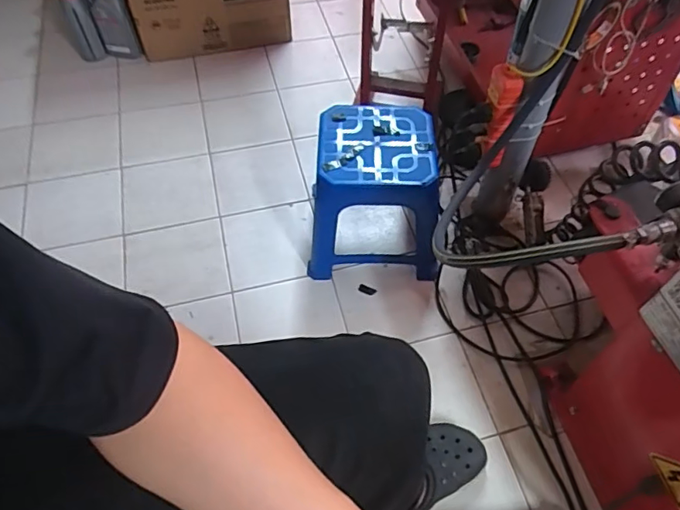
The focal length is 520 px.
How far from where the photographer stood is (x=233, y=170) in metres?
1.30

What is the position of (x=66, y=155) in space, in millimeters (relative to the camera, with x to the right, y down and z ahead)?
(-674, -247, 1349)

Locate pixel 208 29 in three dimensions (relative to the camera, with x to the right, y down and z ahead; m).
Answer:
(-0.370, -0.641, 1.513)

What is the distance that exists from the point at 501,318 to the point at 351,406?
70.2 cm

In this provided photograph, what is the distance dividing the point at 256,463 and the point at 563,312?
0.88 metres

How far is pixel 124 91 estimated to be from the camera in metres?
1.51

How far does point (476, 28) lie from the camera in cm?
153.1

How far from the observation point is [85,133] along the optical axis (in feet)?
4.56

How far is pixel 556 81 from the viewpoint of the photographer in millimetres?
847

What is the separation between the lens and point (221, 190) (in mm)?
1256

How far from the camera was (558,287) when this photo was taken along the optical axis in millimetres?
1085

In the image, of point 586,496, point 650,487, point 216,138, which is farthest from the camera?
point 216,138

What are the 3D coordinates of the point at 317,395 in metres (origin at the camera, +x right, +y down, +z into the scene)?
(-0.016, 0.105, 0.395)

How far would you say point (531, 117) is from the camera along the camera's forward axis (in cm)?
90.1

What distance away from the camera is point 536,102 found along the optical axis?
0.87 m

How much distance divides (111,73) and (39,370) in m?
1.44

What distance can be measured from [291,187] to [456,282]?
1.470 ft

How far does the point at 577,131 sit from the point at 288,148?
2.315 feet

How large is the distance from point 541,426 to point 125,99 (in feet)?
4.27

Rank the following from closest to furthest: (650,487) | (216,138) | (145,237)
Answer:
(650,487)
(145,237)
(216,138)

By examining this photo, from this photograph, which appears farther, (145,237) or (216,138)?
(216,138)

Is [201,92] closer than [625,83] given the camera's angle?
No

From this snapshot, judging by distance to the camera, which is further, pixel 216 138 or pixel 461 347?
pixel 216 138
